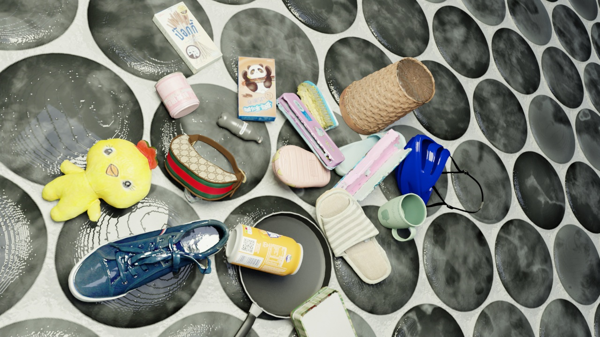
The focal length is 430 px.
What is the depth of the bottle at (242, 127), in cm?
97.2
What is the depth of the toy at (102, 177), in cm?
78.8
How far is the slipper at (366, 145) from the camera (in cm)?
111.5
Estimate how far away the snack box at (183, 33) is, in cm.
97.2
